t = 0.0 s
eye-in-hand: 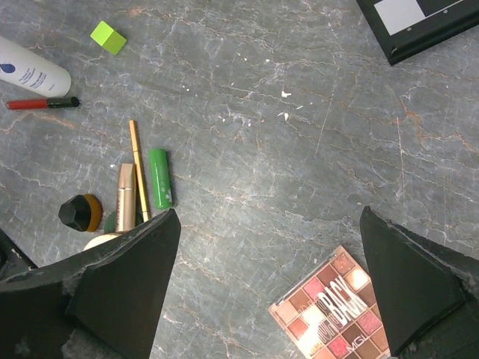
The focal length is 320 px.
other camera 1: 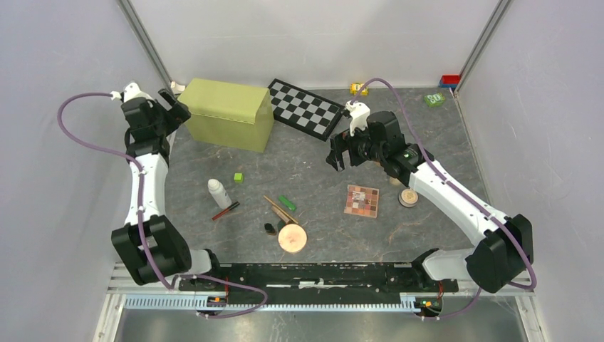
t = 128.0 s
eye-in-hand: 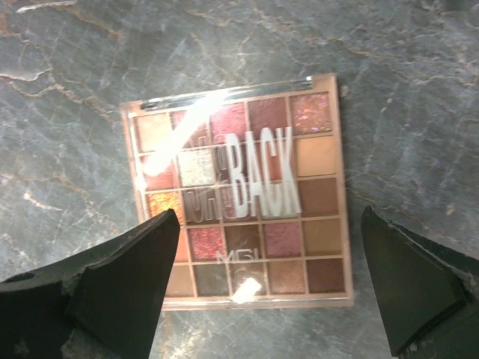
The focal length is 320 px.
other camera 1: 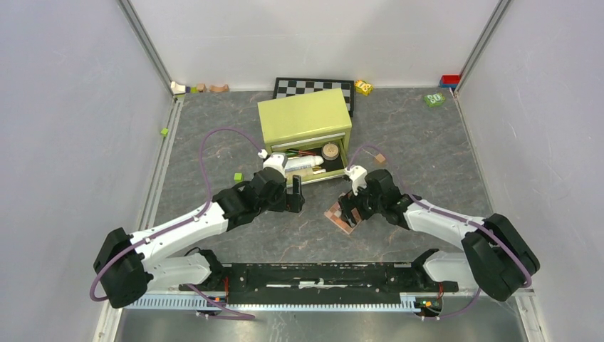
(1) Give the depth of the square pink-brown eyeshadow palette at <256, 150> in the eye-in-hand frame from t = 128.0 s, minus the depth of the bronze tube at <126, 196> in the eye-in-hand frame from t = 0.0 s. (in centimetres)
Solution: -21.2 centimetres
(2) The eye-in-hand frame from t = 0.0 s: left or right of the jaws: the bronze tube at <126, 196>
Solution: Left
